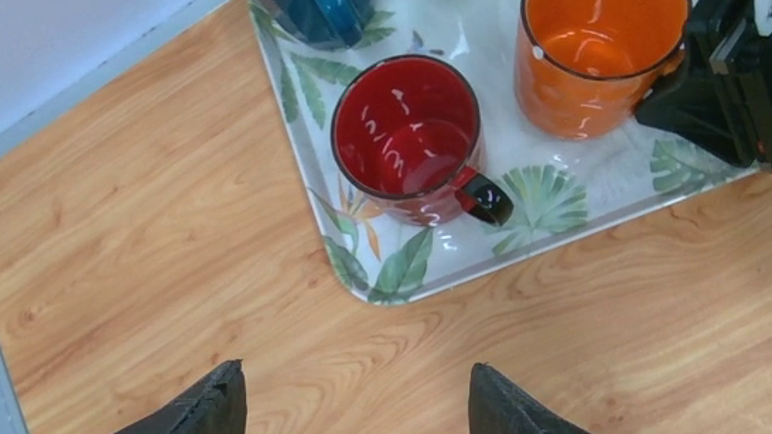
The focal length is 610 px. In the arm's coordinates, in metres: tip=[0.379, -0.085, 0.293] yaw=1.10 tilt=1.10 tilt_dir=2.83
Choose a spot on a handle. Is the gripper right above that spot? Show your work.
Handle: pixel (485, 202)
Spot straight below the gripper: (474, 400)
Error right in the picture ≈ 0.018 m
Error up in the picture ≈ 0.110 m
Picture right, in the arm's axes = (cos(yaw), sin(yaw)) = (cos(1.10), sin(1.10)) = (0.454, 0.891)
Picture up, in the arm's axes = (-sin(yaw), cos(yaw)) = (-0.891, 0.454)
Move = error right × picture right + error up × picture up = 0.018 × (0.454, 0.891) + 0.110 × (-0.891, 0.454) = (-0.090, 0.066) m
New position = tip + move = (0.379, -0.085) + (-0.090, 0.066) = (0.289, -0.019) m
Length of the move = √((-0.090)² + 0.066²) = 0.112 m
Lined up (within 0.02 m)? 0.112 ≥ 0.02, so no
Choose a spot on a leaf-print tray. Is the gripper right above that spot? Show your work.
Leaf-print tray: pixel (581, 185)
Spot straight below the gripper: (474, 400)
Error right in the picture ≈ 0.076 m
Error up in the picture ≈ 0.142 m
Picture right, in the arm's axes = (cos(yaw), sin(yaw)) = (cos(1.10), sin(1.10)) = (0.454, 0.891)
Picture up, in the arm's axes = (-sin(yaw), cos(yaw)) = (-0.891, 0.454)
Move = error right × picture right + error up × picture up = 0.076 × (0.454, 0.891) + 0.142 × (-0.891, 0.454) = (-0.092, 0.132) m
New position = tip + move = (0.379, -0.085) + (-0.092, 0.132) = (0.287, 0.047) m
Length of the move = √((-0.092)² + 0.132²) = 0.161 m
Lined up (within 0.02 m)? 0.161 ≥ 0.02, so no
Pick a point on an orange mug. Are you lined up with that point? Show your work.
Orange mug: pixel (607, 4)
Spot straight below the gripper: (474, 400)
Error right in the picture ≈ 0.093 m
Error up in the picture ≈ 0.238 m
Picture right, in the arm's axes = (cos(yaw), sin(yaw)) = (cos(1.10), sin(1.10)) = (0.454, 0.891)
Picture up, in the arm's axes = (-sin(yaw), cos(yaw)) = (-0.891, 0.454)
Move = error right × picture right + error up × picture up = 0.093 × (0.454, 0.891) + 0.238 × (-0.891, 0.454) = (-0.170, 0.191) m
New position = tip + move = (0.379, -0.085) + (-0.170, 0.191) = (0.209, 0.106) m
Length of the move = √((-0.170)² + 0.191²) = 0.256 m
Lined up (within 0.02 m)? 0.256 ≥ 0.02, so no
